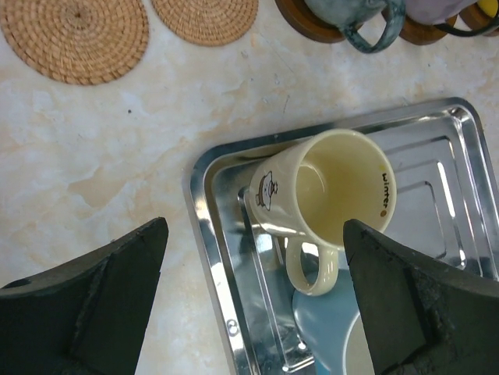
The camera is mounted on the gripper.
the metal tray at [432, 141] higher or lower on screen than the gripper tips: Higher
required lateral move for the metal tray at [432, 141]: Right
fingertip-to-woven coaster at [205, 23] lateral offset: Left: 4.6 cm
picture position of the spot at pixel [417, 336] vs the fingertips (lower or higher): Lower
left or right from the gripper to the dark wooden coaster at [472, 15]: Right
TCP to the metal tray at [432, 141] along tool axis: 18.5 cm
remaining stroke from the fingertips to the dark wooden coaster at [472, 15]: 31.5 cm
